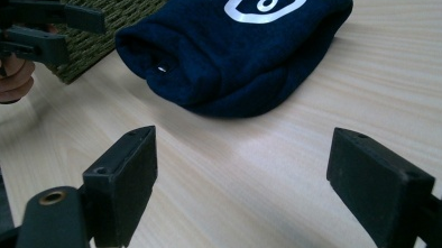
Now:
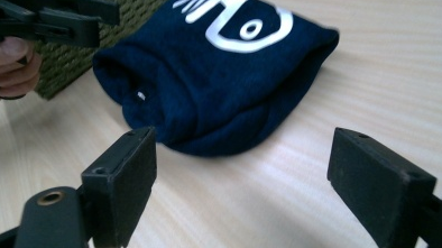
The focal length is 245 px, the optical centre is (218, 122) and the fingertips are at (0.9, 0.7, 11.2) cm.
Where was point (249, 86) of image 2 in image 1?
[269, 49]
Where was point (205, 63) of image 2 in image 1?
[224, 35]
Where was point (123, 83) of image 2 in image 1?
[145, 58]
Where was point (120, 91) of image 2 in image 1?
[143, 65]
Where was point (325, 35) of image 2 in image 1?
[341, 1]
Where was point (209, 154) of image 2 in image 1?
[231, 113]
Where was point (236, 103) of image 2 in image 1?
[257, 65]
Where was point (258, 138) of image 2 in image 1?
[279, 98]
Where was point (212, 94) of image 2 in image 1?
[233, 59]
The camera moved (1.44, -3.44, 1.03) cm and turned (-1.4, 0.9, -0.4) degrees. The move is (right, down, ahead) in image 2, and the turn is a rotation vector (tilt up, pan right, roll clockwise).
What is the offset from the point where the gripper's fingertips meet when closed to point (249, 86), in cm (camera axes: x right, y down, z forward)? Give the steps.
Same point in image 1: (269, 49)
Lens distortion: small
Corrected for the turn = (269, 49) rotated by (1.4, -0.9, 0.4) degrees = (266, 43)
Parallax in y = 43 - 86 = -43 px
Pixels from centre = 43 - 122 = -79 px
Depth = (focal length * move down - pixels from centre * move ahead) / parallax = (245 * (-3.44) - (-79) * 1.03) / (-43) = (-842.8 - (-81.37)) / (-43) = -761.43 / (-43) = 17.7 cm
Right of the camera = (x - centre x) * depth / focal length = (249 - 218) * 17.7 / 245 = 2.2 cm
Down from the camera = (y - centre y) * depth / focal length = (86 - 122) * 17.7 / 245 = -2.6 cm
From the fingertips = (right, down, depth) - fingertips = (2.2, -2.6, 17.7) - (0.9, 0.7, 11.2) = (1.3, -3.3, 6.5) cm
Between the fingers? no
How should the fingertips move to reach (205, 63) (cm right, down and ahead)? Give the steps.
Same point in image 1: (224, 35)
Lens distortion: small
Corrected for the turn = (224, 35) rotated by (1.4, -0.9, 0.4) degrees = (221, 28)
Parallax in y = 28 - 63 = -35 px
Pixels from centre = 28 - 122 = -94 px
Depth = (focal length * move down - pixels from centre * move ahead) / parallax = (245 * (-3.44) - (-94) * 1.03) / (-35) = (-842.8 - (-96.82)) / (-35) = -745.98 / (-35) = 21.3 cm
Right of the camera = (x - centre x) * depth / focal length = (205 - 218) * 21.3 / 245 = -1.1 cm
Down from the camera = (y - centre y) * depth / focal length = (63 - 122) * 21.3 / 245 = -5.1 cm
From the fingertips = (right, down, depth) - fingertips = (-1.1, -5.1, 21.3) - (0.9, 0.7, 11.2) = (-2.0, -5.8, 10.1) cm
Between the fingers? no
